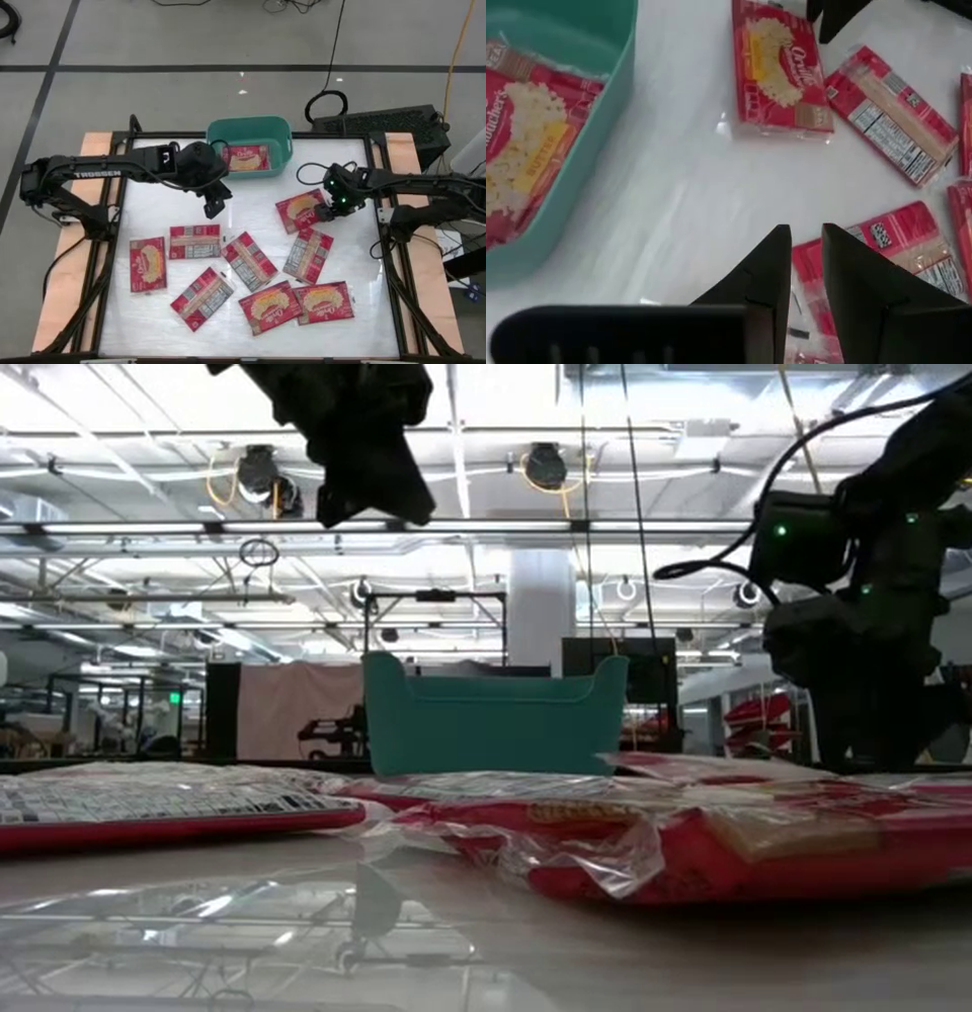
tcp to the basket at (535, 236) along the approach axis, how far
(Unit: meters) About 0.085 metres
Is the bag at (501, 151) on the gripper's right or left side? Left
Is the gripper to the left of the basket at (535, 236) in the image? No
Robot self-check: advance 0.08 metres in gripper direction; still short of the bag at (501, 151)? Yes
